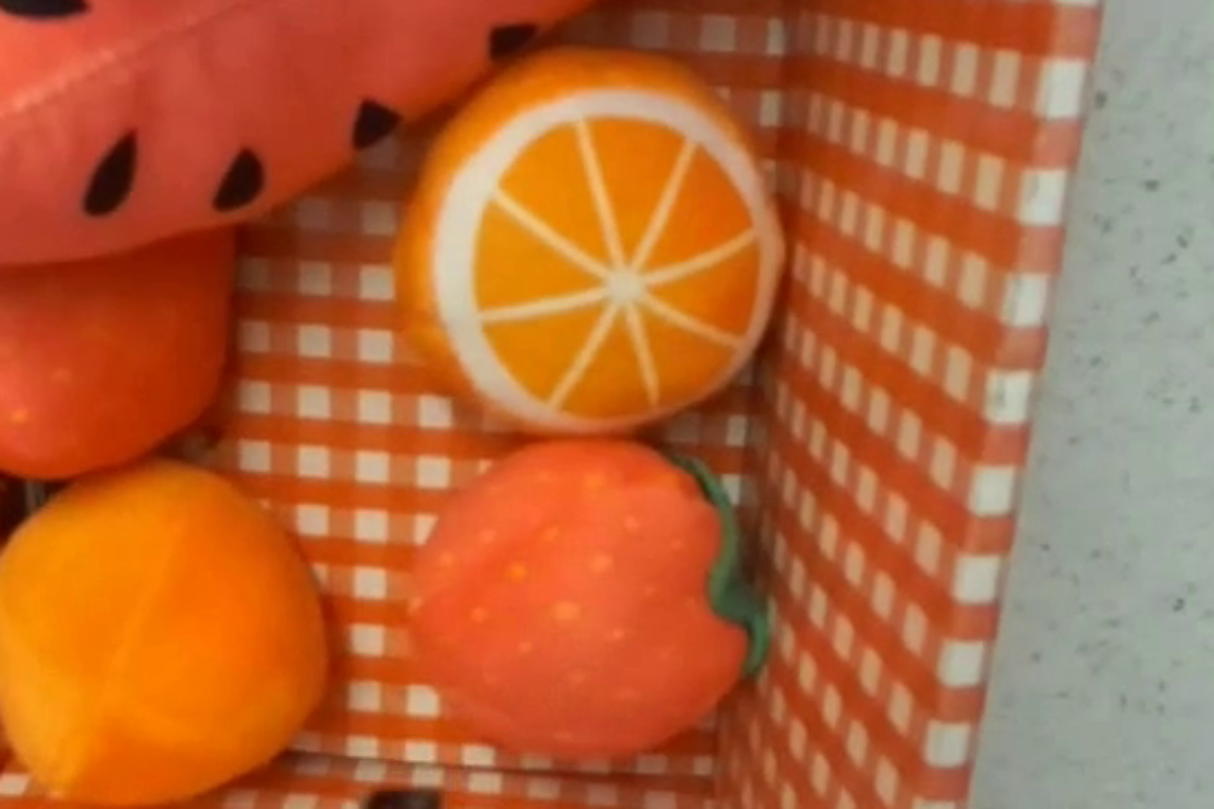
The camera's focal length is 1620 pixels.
The span of the plush strawberry from edge to edge is 54 millimetres.
Measured from the camera, the farther of the watermelon wedge and the red fruit is the red fruit.
The camera's distance to the plush strawberry comes out to 241 millimetres.
